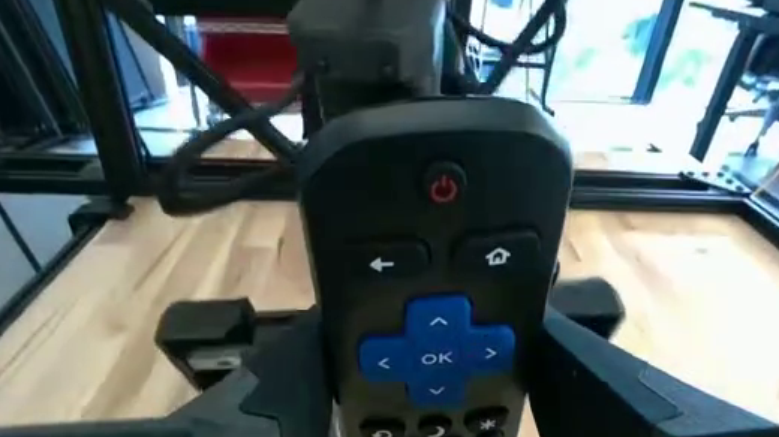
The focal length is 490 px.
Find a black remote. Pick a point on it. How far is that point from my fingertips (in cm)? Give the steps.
Where the fingertips would meet: at (441, 328), depth: about 10.9 cm
Black remote: at (438, 175), depth: about 7.0 cm
Forward = object depth - fingertip depth = 7.0 - 10.9 = -3.9 cm
Right of the fingertips: about -0.4 cm
Down from the fingertips: about -2.8 cm
Total distance = sqrt(forward^2 + right^2 + down^2) = sqrt((-3.9)^2 + (-0.4)^2 + (-2.8)^2) = 4.8 cm
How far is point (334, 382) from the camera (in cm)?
9.3
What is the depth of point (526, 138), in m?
0.069
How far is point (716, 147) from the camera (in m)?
2.902
